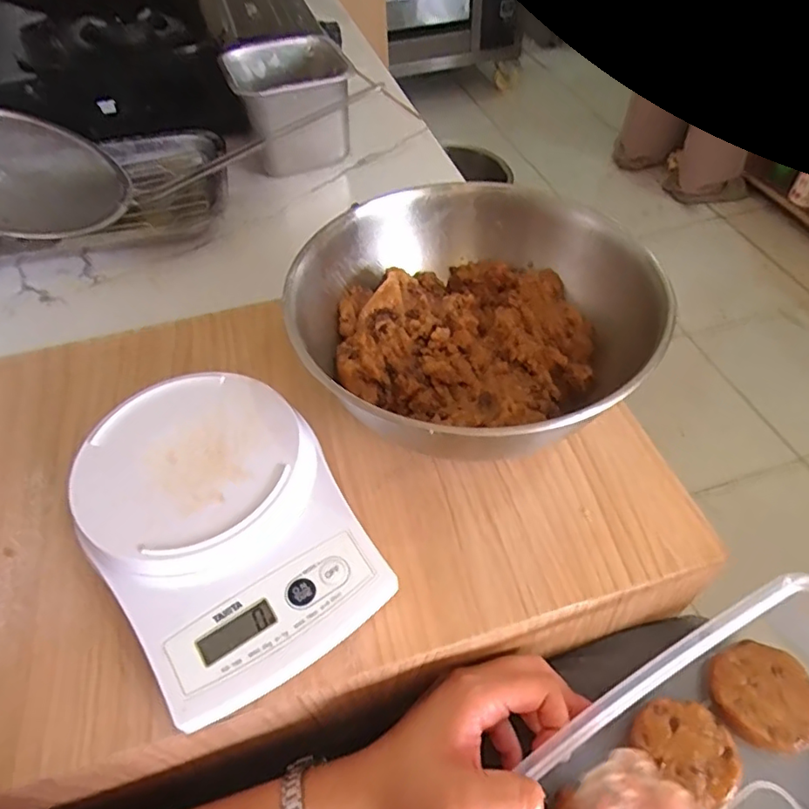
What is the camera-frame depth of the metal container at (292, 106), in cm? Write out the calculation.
Edges: (285, 37), (285, 176)
True span across the line of sight ≈ 14.1 cm
Apparent span = 176 − 37 = 139 px
Focal length ≈ 580 px
Depth = focal length × true span / apparent span = 580 × 14.1 / 139 = 58.8 cm
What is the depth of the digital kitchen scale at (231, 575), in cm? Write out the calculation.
Edges: (137, 393), (299, 672)
True span across the line of sight ≈ 18.0 cm
Apparent span = √((299 − 137)² + (672 − 393)²) = 323 px
Depth = focal length × true span / apparent span = 580 × 18.0 / 323 = 32.3 cm
